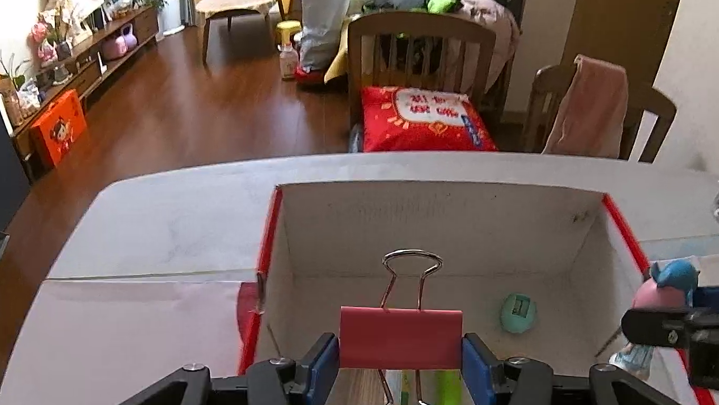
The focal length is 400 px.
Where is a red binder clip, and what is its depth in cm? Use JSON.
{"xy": [381, 337], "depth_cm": 14.1}
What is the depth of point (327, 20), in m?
2.02
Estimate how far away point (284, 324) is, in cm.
28.7
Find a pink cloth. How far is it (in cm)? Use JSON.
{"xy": [592, 111], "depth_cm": 86.9}
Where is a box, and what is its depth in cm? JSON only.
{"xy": [560, 246], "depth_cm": 35.1}
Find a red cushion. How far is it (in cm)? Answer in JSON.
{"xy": [402, 118], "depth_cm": 96.9}
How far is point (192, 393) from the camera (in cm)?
7.7
